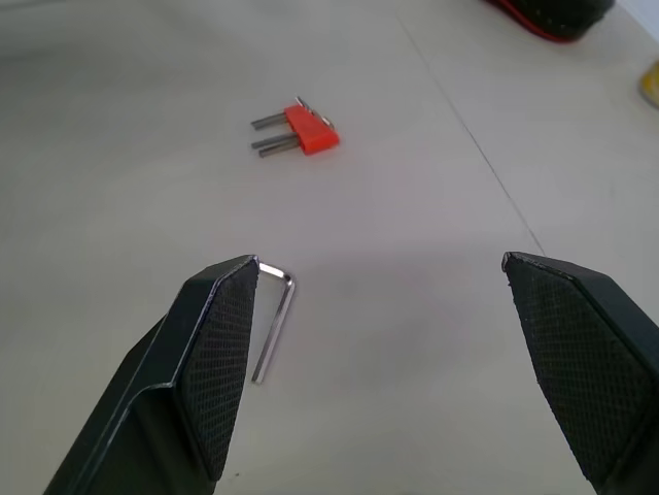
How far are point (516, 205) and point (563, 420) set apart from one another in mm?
313

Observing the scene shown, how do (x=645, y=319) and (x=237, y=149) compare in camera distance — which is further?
(x=237, y=149)

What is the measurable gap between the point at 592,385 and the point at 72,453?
3.12 inches

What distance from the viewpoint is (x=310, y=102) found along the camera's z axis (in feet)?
1.179

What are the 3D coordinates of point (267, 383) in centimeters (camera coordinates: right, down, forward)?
(-3.1, 7.3, 21.8)

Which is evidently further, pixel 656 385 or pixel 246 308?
pixel 246 308

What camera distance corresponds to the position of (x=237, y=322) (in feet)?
0.274

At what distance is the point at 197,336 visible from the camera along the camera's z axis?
0.210ft

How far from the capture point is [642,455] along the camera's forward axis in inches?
2.37

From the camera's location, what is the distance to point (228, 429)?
0.076 meters

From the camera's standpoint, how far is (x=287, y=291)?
0.254 metres

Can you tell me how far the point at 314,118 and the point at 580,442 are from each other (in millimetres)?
304

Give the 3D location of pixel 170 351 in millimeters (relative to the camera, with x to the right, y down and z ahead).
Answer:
(-23, 16, 62)

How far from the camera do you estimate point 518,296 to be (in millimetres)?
97

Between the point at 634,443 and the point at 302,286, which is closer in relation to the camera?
the point at 634,443

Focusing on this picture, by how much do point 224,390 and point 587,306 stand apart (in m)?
0.065

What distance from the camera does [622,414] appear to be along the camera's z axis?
6.1 centimetres

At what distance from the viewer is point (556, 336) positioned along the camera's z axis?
7.9 cm

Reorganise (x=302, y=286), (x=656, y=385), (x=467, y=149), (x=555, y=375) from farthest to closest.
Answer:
(x=467, y=149) > (x=302, y=286) > (x=555, y=375) > (x=656, y=385)

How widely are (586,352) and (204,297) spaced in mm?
67

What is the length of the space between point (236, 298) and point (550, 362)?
0.065m

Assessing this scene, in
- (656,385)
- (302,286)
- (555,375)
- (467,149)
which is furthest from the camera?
(467,149)

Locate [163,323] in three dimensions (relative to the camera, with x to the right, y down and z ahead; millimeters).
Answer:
(-26, 12, 67)
